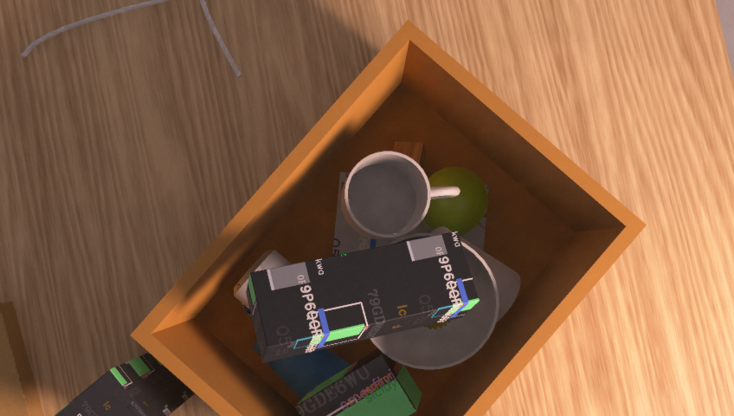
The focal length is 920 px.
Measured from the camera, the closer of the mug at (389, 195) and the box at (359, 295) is the box.
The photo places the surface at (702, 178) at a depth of 109.1 cm.
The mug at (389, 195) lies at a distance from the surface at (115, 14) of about 40.4 cm.
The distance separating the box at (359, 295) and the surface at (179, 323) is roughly 25.8 cm.
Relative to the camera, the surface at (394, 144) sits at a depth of 109.1 cm.
